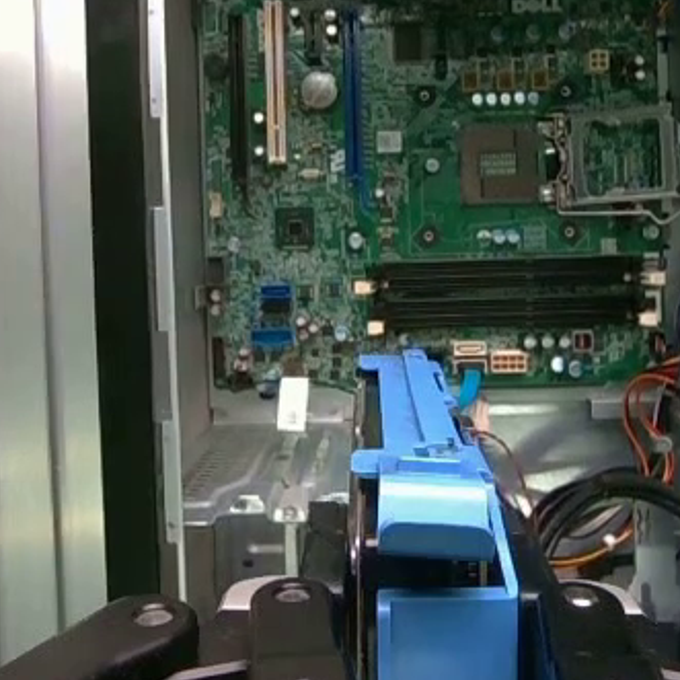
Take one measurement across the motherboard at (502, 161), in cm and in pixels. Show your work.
Actual size ≈ 24.4 cm
Opposite edges: (206, 166), (678, 159)
Apparent size = √((678 - 206)² + (166 - 159)²) = 472 px
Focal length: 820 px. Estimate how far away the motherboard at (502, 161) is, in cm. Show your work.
Distance = focal length × actual size / apparent size = 820 × 24.4 / 472 = 42.4 cm
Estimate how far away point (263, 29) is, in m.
0.43
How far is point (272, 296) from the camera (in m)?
0.43
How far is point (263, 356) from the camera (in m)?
0.44
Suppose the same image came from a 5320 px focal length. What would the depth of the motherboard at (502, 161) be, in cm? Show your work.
Distance = focal length × actual size / apparent size = 5320 × 24.4 / 472 = 275.0 cm
